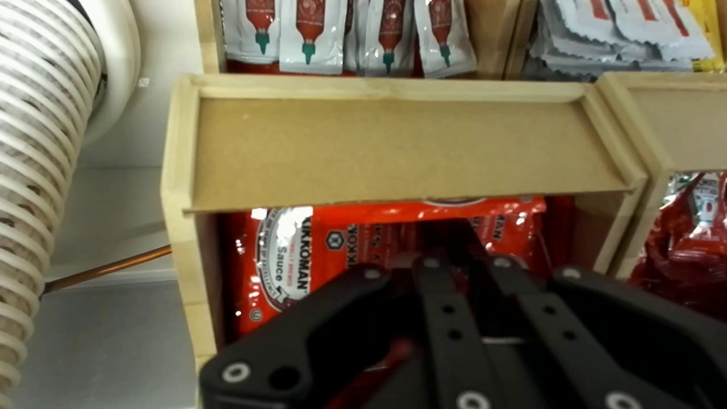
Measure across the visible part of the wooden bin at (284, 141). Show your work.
True span ≈ 16.4 cm
Edge pixels: (168, 227), (616, 121)
Span in the image = sqrt((616 - 168)^2 + (227 - 121)^2) = 460 px
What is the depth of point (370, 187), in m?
0.13
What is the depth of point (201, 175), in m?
0.12
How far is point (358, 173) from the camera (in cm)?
13.3
